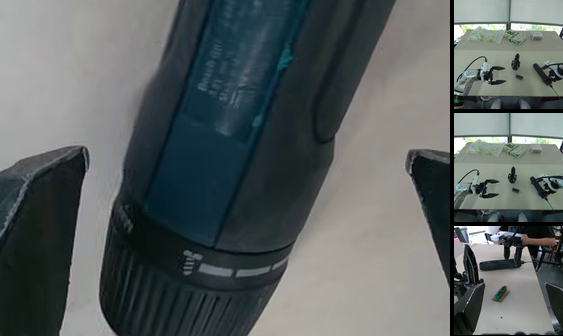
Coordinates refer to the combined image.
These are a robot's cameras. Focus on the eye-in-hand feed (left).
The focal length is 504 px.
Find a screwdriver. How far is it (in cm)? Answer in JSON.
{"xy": [282, 46], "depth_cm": 8.0}
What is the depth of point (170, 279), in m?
0.094
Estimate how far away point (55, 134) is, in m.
0.131
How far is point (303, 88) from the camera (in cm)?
8.4
